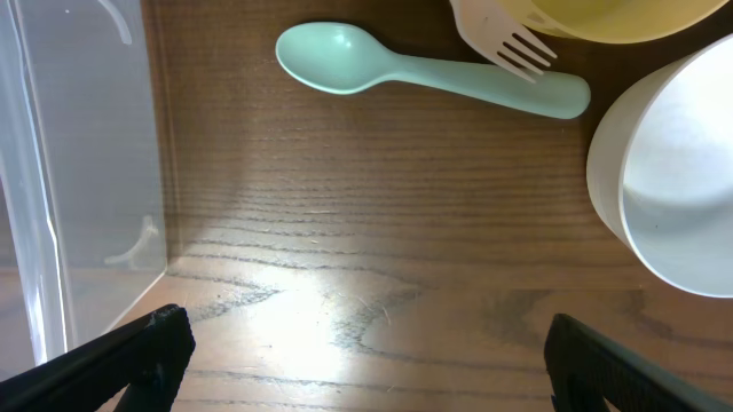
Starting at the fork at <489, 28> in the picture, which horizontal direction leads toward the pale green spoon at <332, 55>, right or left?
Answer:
Left
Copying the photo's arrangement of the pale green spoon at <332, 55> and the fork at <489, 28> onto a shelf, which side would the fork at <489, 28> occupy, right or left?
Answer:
Right
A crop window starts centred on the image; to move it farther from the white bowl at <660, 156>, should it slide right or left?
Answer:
Left
